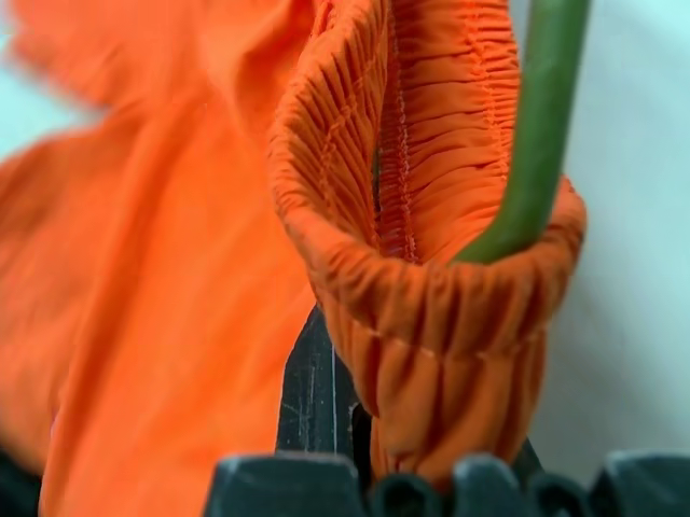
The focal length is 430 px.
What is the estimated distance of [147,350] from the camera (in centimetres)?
18.8

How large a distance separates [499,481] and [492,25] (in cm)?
9.5

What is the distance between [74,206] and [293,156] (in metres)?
0.203

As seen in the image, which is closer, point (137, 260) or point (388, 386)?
point (388, 386)

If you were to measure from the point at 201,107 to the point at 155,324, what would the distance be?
0.361 feet

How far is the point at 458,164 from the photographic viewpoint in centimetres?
9.2

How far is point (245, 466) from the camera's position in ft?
0.144

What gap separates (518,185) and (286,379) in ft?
0.154

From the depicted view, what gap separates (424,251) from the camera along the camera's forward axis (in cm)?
8.8

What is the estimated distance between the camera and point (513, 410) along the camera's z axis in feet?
0.206

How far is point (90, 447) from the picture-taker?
0.185 metres

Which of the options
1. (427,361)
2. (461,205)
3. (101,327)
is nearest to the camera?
(427,361)

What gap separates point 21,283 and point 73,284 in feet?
0.110

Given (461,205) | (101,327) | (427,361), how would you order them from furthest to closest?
(101,327) > (461,205) > (427,361)

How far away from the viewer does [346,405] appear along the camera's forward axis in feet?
0.213

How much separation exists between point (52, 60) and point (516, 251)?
0.958 feet

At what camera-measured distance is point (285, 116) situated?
0.217 ft

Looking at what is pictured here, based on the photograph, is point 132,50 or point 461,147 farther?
point 132,50

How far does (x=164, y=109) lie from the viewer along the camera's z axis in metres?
0.220

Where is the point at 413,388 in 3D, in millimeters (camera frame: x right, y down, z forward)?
(10, 19, 61)

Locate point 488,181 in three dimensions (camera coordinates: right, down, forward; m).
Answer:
(0.030, -0.016, 0.087)

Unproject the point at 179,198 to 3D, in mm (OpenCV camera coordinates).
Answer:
(-77, -29, 205)

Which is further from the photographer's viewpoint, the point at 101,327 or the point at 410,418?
the point at 101,327
